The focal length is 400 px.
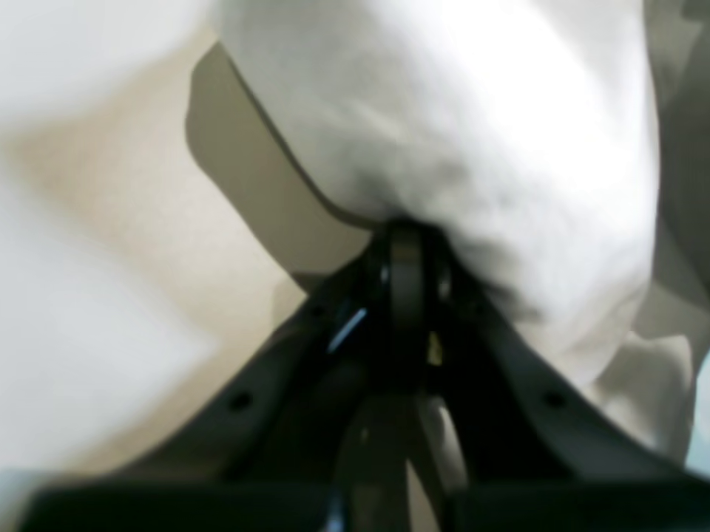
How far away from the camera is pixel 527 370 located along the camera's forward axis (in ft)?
0.218

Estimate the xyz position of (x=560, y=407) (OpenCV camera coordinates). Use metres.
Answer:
(0.032, 0.022, 0.059)

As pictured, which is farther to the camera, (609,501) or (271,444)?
(271,444)

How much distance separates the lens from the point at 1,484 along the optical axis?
87 millimetres

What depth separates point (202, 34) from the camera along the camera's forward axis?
0.382 feet

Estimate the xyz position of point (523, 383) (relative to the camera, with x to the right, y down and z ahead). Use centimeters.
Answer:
(2.8, 2.0, 6.3)

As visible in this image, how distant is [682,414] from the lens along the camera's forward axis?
17.3cm

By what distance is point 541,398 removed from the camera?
60 millimetres

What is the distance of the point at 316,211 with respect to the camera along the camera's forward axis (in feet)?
0.400

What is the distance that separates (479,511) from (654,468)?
0.029 metres

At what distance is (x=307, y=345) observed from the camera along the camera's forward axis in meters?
0.078

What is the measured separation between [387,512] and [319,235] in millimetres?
83

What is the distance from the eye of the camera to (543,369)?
0.067 meters

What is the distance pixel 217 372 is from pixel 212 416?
45mm

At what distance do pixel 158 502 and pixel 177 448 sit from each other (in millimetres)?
18

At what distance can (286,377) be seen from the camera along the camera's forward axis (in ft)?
0.228

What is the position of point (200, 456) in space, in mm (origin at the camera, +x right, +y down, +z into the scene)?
(-20, 25, 55)

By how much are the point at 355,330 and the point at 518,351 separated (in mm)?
35
